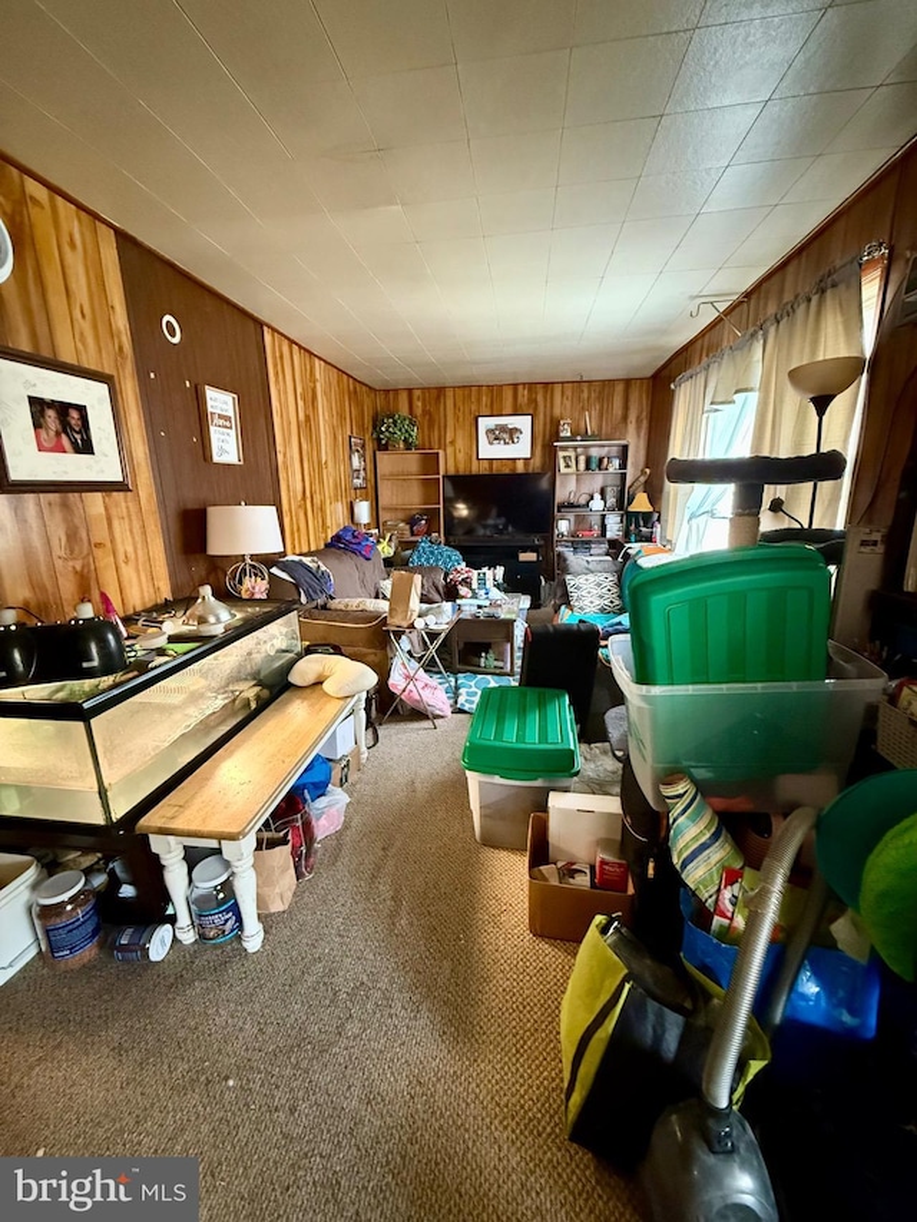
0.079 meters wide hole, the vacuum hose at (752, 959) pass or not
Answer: yes
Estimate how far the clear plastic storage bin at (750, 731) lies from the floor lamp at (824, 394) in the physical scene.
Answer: about 1.35 meters
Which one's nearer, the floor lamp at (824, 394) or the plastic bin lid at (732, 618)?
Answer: the plastic bin lid
